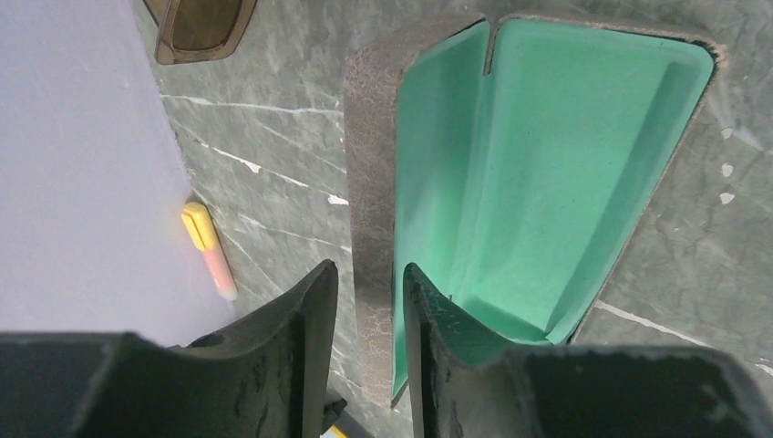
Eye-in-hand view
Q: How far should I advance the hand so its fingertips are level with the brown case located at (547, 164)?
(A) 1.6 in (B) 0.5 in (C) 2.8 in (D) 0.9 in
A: (A)
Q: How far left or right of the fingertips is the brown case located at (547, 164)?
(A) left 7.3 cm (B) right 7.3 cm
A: (B)
